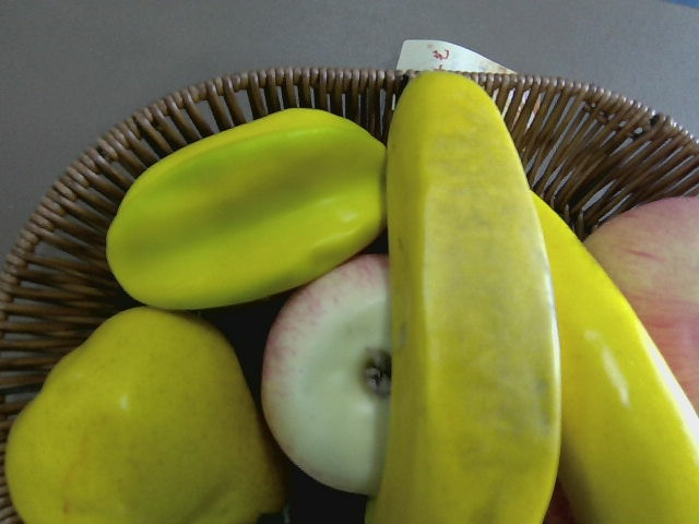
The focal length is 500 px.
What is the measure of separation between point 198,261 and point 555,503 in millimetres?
126

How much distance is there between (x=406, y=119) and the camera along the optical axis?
0.509 feet

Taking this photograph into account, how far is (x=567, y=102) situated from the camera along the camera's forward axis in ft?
0.680

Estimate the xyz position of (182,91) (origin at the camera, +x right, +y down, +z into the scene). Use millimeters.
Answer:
(-62, -62, 185)

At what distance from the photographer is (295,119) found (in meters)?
0.168

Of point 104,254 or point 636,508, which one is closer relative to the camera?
point 636,508

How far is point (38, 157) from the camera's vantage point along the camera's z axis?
0.221 m

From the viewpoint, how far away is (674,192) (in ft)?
0.712

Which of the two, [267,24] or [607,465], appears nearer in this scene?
[607,465]

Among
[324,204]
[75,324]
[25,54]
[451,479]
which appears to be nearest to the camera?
[451,479]

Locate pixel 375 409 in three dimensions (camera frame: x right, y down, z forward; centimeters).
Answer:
(0.7, 4.3, 14.4)

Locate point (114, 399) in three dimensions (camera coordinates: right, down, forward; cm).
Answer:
(-6.5, 3.8, 13.9)

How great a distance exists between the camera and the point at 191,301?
15.8 centimetres

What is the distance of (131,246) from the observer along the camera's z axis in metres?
0.158

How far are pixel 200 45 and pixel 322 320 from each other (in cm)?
15.9

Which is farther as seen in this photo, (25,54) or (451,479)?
(25,54)

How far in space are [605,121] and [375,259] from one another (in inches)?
4.90

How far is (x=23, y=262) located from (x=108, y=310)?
1.40 inches

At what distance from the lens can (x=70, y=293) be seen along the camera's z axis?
0.188m

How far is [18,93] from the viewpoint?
224mm

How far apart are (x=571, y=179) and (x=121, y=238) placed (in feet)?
0.618

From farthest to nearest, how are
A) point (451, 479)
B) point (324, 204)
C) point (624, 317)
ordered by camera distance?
point (324, 204), point (624, 317), point (451, 479)

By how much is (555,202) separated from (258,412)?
0.533ft
